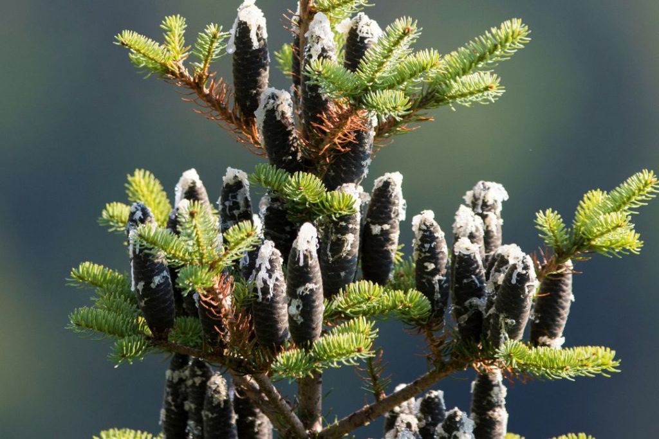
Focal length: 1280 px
Input: Length of the pine cone at <150, 276>? Reply in plain English.
Output: The longest side of the pine cone at <150, 276> is approximately 3.3 in.
Input: In this picture, how far from the camera is the conifer branch at <197, 81>? Reply in plain English.
Output: From the viewpoint of this photo, the conifer branch at <197, 81> is 33.8 in away.
Input: For the log: distance between the brown twig at <219, 107> and the pine cone at <150, 276>? Reply in plain English.
Output: The 3D distance between the brown twig at <219, 107> and the pine cone at <150, 276> comes to 5.9 in.
